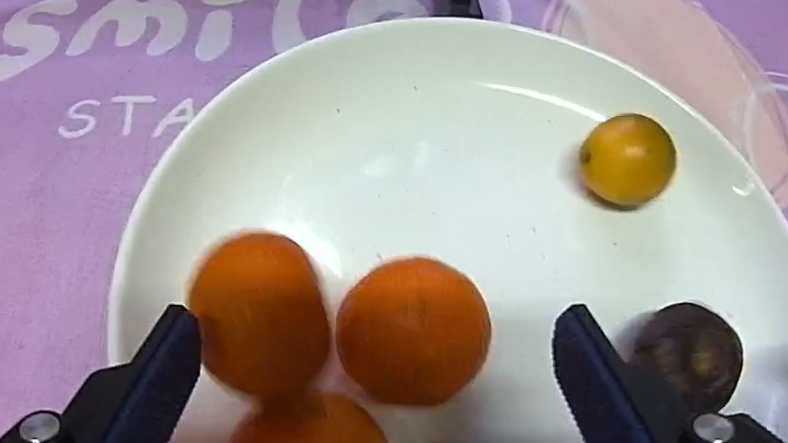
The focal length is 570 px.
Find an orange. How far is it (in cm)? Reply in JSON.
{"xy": [411, 321], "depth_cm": 15.1}
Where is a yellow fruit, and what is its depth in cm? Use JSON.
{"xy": [626, 159], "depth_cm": 20.5}
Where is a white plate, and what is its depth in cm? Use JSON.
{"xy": [391, 139], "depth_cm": 23.2}
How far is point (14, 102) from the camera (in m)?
0.231
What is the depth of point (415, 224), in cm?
21.4
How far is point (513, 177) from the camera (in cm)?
23.1
